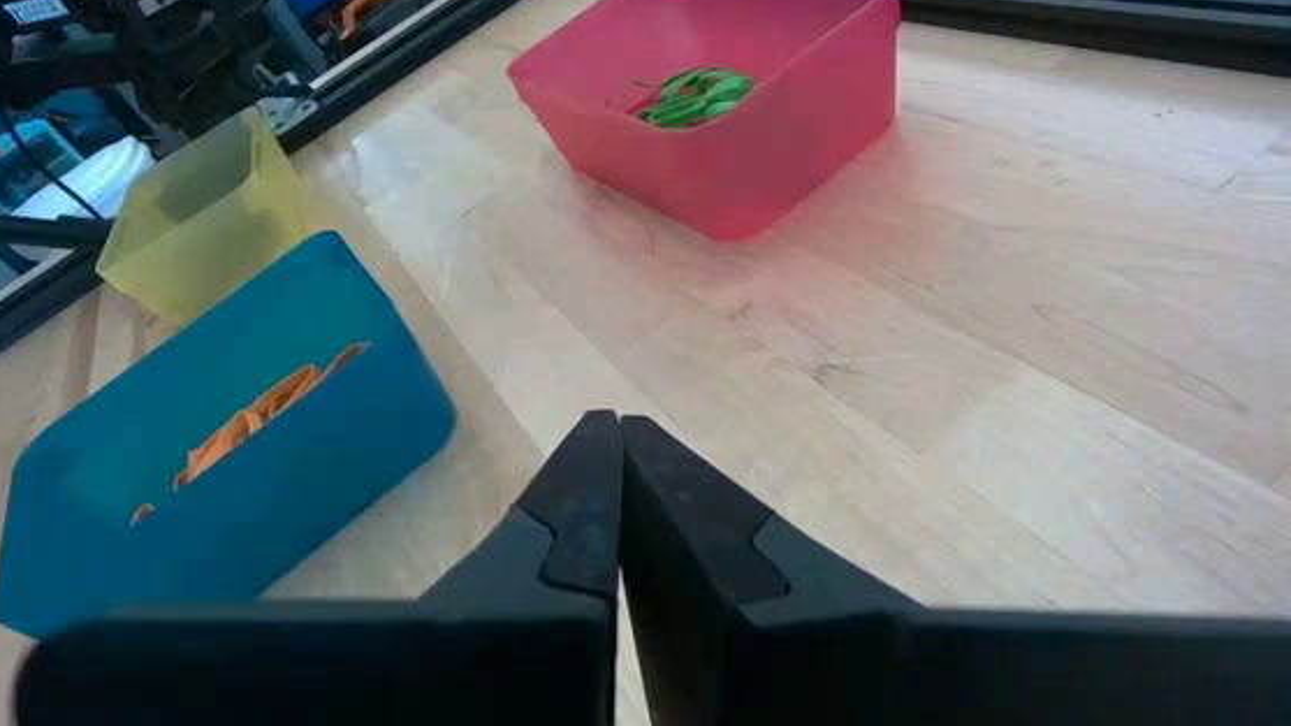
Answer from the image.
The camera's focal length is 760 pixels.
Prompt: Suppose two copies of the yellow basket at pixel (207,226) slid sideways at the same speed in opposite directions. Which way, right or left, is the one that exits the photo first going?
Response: left

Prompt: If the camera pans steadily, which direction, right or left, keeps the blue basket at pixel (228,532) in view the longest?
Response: left

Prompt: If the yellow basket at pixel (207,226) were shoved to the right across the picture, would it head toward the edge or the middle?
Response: the middle

